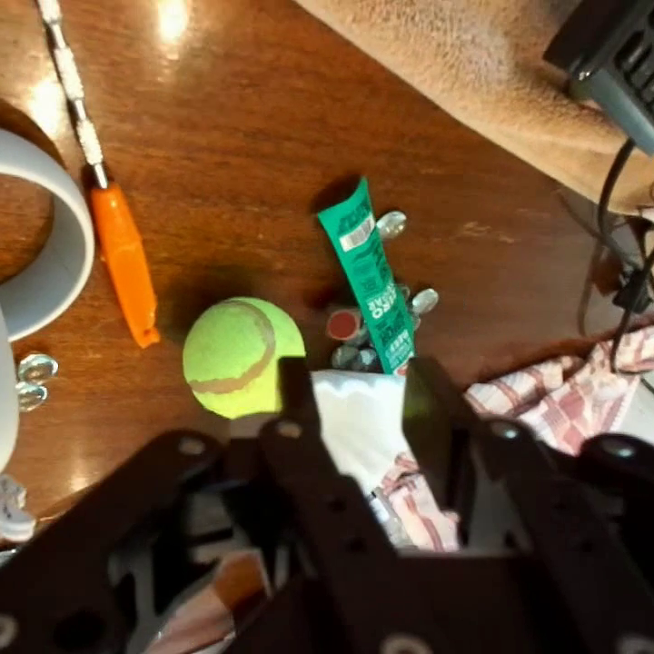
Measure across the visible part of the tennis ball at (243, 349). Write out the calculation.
Actual size ≈ 6.2 cm
Endpoints: (213, 413), (267, 301)
Size in the image = √((267 − 213)² + (413 − 301)²) = 124 px
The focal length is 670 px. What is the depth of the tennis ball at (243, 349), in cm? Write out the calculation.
Depth = focal length × actual size ÷ size in the image = 670 × 6.2 ÷ 124 = 33.5 cm
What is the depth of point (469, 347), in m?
0.519
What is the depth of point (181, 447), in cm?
11.8
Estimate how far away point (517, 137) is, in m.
0.351
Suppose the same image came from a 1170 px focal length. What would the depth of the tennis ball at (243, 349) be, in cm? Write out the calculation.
Depth = focal length × actual size ÷ size in the image = 1170 × 6.2 ÷ 124 = 58.5 cm
